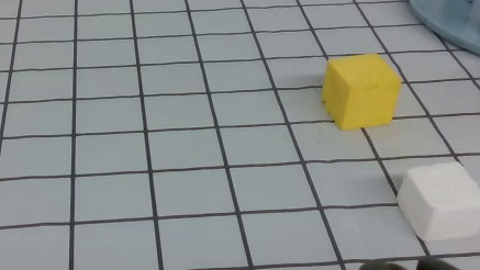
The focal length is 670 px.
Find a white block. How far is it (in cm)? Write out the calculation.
Position in the image: (442, 202)
Edges: (437, 165), (447, 238)
Size in the image = sqrt((447 - 437)**2 + (238 - 165)**2) = 74 px
True size ~ 4.1 cm
Distance = focal length * true size / size in the image = 670 * 4.1 / 74 = 37.1 cm
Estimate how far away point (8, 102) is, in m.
0.479
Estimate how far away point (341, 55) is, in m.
0.527
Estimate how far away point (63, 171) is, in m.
0.422
